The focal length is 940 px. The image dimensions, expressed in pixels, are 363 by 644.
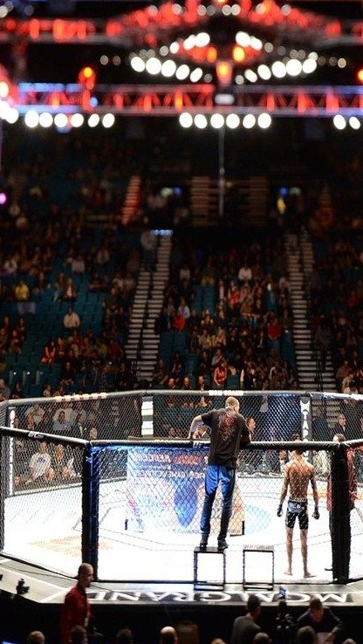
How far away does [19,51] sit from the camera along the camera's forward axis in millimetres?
24024

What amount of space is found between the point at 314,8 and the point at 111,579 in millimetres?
19437

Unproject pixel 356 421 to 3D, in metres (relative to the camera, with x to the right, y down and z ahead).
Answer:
(2.59, 1.47, 13.87)

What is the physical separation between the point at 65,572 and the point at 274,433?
4939mm

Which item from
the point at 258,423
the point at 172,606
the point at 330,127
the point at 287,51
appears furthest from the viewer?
the point at 330,127

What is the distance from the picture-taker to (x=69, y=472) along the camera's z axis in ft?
37.7

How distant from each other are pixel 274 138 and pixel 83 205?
9508 millimetres

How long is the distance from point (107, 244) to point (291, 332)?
669 centimetres

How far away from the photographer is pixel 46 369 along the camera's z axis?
68.2 ft

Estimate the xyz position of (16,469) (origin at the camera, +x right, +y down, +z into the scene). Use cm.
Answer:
(-206, 184, 1181)

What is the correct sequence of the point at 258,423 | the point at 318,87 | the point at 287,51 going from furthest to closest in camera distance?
the point at 287,51 → the point at 318,87 → the point at 258,423

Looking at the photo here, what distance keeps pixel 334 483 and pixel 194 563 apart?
162 centimetres

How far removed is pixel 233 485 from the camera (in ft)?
32.4

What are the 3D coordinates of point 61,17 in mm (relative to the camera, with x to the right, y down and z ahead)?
(-2707, -6893, 21755)

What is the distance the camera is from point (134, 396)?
14047 mm

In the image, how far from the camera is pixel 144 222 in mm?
29271

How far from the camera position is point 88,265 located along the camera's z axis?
26.1m

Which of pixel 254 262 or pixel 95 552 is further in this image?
pixel 254 262

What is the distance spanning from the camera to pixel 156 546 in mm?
10787

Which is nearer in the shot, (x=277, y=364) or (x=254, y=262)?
(x=277, y=364)

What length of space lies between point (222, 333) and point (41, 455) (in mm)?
10384

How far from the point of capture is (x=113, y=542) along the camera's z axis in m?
11.1

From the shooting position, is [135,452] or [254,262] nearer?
[135,452]
